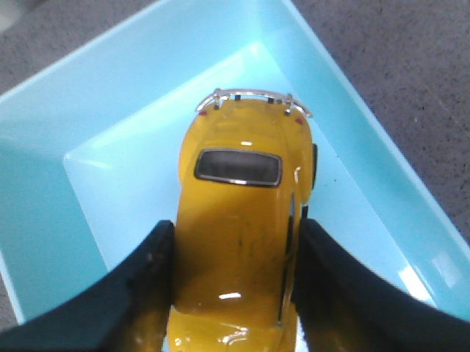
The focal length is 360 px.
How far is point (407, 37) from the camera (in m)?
0.302
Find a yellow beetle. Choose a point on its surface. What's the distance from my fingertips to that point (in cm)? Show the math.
Where the fingertips would meet: pixel (234, 264), depth ≈ 11.6 cm
Yellow beetle: pixel (242, 221), depth ≈ 10.2 cm
Forward = object depth − fingertip depth = 10.2 − 11.6 = -1.4 cm
Right of the fingertips ≈ 0.2 cm
Down from the fingertips ≈ -1.6 cm
Total distance = √(forward² + right² + down²) = √((-1.4)² + 0.2² + (-1.6)²) = 2.1 cm
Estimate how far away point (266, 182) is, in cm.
10.4
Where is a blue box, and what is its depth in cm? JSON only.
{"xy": [89, 191], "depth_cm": 32.0}
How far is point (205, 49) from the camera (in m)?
0.290
